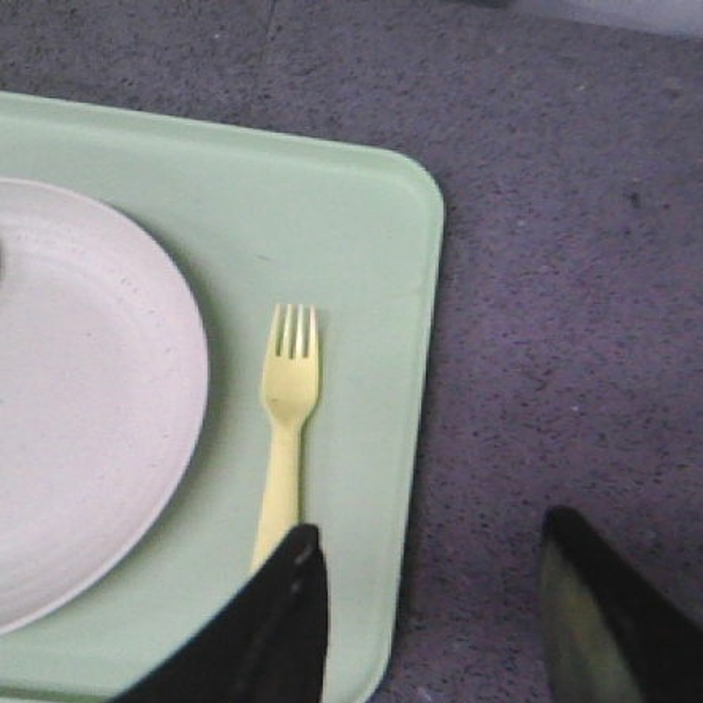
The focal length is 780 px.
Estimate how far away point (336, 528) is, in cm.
33.1
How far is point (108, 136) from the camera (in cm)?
39.1
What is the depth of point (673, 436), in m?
0.365
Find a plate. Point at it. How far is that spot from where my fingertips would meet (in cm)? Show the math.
Where the fingertips would meet: at (445, 575), depth ≈ 11.7 cm
Plate: at (67, 399), depth ≈ 34.2 cm
Forward = object depth − fingertip depth = 34.2 − 11.7 = 22.5 cm
Right of the fingertips ≈ -15.9 cm
Down from the fingertips ≈ -1.5 cm
Straight-line distance = √(forward² + right² + down²) = √(22.5² + (-15.9)² + (-1.5)²) = 27.6 cm
